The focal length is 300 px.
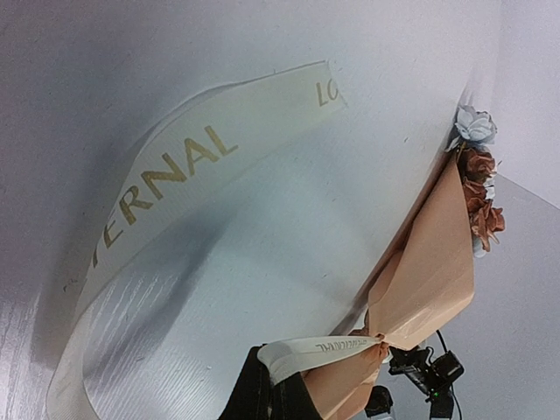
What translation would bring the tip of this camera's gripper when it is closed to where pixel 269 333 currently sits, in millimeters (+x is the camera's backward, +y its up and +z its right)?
(-99, -37, -3)

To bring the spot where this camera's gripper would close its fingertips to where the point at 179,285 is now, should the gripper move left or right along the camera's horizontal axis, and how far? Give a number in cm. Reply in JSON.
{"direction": "left", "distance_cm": 3.6}

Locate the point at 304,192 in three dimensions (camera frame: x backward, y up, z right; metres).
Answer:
(-0.139, 0.006, 0.015)

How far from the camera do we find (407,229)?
34.1 centimetres

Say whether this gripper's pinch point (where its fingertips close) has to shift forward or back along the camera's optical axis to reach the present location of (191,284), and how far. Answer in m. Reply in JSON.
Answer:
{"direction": "forward", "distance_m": 0.019}

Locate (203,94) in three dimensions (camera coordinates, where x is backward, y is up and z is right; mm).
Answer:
(-79, 31, -20)

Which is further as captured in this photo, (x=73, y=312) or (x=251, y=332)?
(x=251, y=332)

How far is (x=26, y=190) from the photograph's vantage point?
0.181ft

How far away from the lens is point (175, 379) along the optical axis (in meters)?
0.139

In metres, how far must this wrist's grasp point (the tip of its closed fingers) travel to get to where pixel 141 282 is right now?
0.052

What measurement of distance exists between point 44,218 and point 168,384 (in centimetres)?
12.2

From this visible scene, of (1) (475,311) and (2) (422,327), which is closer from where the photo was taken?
(2) (422,327)

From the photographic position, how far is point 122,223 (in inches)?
3.13

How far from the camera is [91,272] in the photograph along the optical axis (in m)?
0.078

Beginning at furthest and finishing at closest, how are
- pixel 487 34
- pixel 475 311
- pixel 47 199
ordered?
1. pixel 475 311
2. pixel 487 34
3. pixel 47 199

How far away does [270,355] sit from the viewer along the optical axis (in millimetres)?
82

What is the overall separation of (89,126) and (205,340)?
4.71 inches

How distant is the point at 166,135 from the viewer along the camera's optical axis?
77 millimetres

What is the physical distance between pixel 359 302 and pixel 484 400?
2.518 feet

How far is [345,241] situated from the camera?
20.6 centimetres

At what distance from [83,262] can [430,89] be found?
243 mm

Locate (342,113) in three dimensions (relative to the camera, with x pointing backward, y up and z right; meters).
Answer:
(-0.132, 0.042, 0.032)

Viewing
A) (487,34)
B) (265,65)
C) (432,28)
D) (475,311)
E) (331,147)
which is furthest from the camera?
(475,311)

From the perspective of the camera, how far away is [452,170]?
1.036 feet

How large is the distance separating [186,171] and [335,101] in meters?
0.073

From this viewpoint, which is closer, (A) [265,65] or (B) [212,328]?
(A) [265,65]
